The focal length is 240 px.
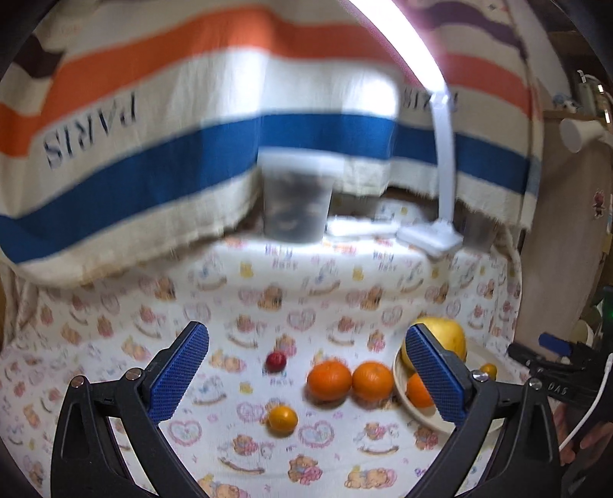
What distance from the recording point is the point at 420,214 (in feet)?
1.344

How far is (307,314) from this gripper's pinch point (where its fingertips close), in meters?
0.166

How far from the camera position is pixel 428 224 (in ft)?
1.243

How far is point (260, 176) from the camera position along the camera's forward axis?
0.892 feet

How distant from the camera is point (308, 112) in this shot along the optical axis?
0.916 feet

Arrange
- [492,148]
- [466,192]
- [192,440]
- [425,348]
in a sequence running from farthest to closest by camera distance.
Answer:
[466,192], [492,148], [192,440], [425,348]

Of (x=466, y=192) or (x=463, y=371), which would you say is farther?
(x=466, y=192)

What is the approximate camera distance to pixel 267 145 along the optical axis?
272 mm

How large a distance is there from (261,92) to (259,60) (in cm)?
4.0

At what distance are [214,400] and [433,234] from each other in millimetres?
373

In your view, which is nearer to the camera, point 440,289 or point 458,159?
point 458,159

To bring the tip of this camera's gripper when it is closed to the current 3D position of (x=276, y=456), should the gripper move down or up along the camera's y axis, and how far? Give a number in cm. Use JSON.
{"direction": "down", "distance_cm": 15.0}

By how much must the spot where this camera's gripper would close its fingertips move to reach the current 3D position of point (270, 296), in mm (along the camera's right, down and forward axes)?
(-40, 13, 143)

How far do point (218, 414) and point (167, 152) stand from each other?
0.265 m

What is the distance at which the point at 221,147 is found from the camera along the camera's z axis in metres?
0.196

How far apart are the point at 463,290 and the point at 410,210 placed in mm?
176

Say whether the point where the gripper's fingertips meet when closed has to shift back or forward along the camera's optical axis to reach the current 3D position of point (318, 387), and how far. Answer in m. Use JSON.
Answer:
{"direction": "forward", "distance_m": 0.087}

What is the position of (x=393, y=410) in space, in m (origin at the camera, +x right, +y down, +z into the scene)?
(0.102, 0.178, 0.215)

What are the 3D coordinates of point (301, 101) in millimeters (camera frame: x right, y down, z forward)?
(-5, -211, 271)

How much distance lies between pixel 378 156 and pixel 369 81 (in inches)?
4.13

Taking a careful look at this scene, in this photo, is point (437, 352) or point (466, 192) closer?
point (437, 352)

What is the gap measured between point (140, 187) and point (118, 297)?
0.159 meters

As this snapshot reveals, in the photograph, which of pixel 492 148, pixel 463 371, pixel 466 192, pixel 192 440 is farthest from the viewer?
pixel 466 192

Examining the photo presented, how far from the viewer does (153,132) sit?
0.542ft

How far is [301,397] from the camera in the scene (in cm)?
23.1

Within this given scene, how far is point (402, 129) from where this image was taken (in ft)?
1.105

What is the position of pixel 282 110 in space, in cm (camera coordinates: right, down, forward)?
(-3.0, -19.4, 27.2)
